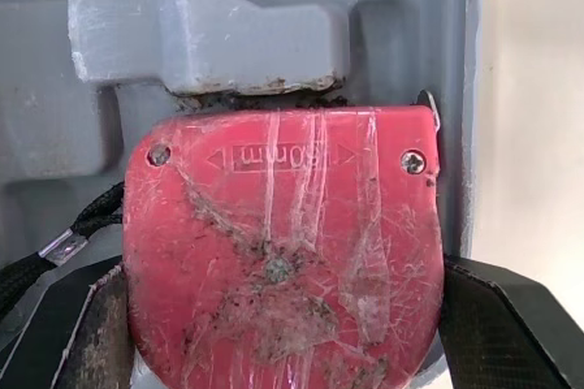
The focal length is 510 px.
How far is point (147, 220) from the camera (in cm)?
8.8
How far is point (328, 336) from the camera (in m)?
0.086
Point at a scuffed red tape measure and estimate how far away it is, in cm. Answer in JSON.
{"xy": [282, 258], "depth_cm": 8.7}
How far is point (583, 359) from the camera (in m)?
0.062
